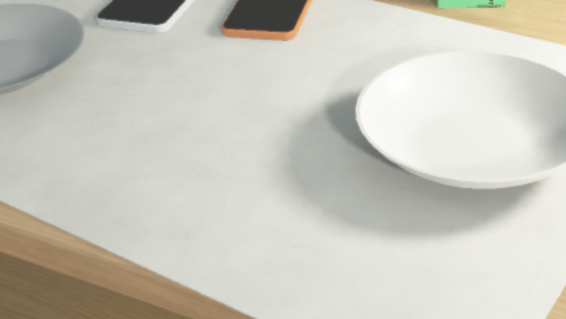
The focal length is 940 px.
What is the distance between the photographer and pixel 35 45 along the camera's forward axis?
834 millimetres

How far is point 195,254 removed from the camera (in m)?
0.599

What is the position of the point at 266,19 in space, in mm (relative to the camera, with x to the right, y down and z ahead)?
(-15, -126, 839)

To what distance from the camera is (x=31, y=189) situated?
0.665 meters

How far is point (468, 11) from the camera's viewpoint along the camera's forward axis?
0.848 meters

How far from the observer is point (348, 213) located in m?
0.623

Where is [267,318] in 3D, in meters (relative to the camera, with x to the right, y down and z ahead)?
(-0.009, 0.093, 0.549)

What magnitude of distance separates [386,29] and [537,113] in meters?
0.185

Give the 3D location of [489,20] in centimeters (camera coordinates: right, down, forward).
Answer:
(18.4, -12.3, 83.2)

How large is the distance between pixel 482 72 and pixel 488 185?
0.151 metres

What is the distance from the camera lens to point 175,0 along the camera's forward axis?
2.890 feet

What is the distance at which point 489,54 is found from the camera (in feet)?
2.360

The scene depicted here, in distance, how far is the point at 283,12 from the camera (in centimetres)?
84.7

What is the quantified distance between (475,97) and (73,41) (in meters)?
0.344

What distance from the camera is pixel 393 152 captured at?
65.3 centimetres
